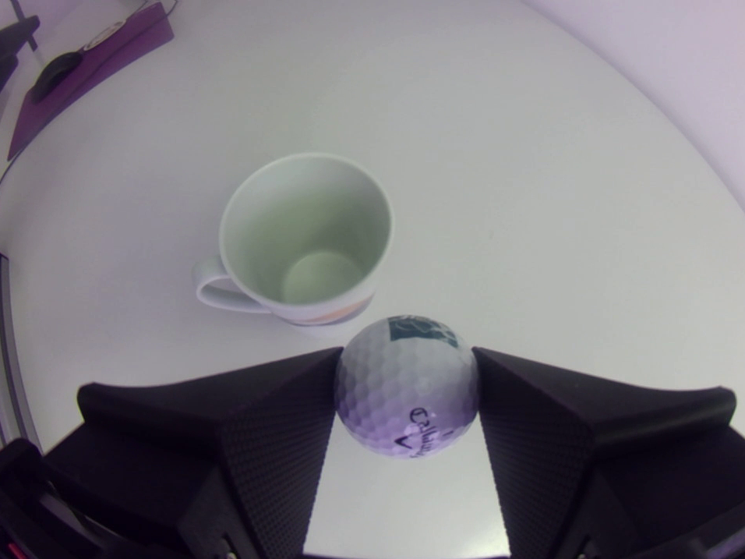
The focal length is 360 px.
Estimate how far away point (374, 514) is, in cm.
18.8
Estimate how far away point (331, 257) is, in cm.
24.5
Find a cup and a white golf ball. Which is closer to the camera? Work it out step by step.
Cup: pixel (305, 227), depth: about 21.5 cm
White golf ball: pixel (406, 375), depth: about 10.7 cm
Compare the depths: 10.7 < 21.5
Closer: white golf ball
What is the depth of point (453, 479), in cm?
20.4
